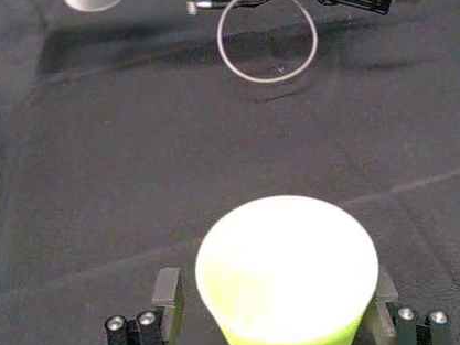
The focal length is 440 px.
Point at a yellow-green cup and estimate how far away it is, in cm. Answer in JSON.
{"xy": [281, 251], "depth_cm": 19.2}
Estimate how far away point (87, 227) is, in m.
0.293
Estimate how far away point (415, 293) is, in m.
0.232
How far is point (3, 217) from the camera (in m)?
0.310
